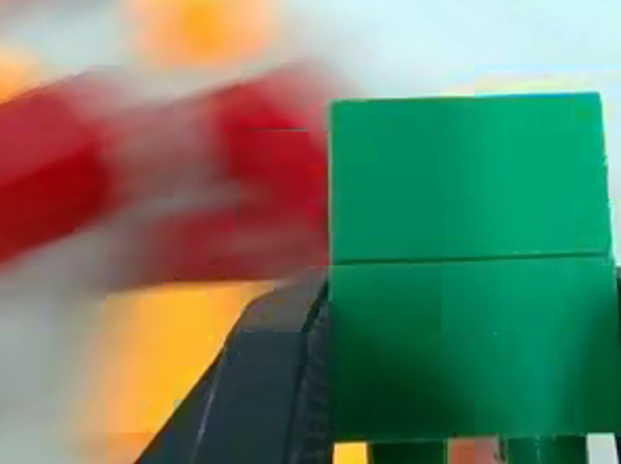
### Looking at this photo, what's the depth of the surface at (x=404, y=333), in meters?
roughly 0.090 meters

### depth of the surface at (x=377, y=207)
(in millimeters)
roughly 94 millimeters

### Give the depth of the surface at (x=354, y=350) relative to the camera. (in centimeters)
roughly 9.0 centimeters

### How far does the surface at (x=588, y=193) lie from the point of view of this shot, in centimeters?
roughly 9.1 centimeters

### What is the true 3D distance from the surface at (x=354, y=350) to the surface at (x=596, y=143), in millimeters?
roughly 37 millimeters

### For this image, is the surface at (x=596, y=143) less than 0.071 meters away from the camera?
no

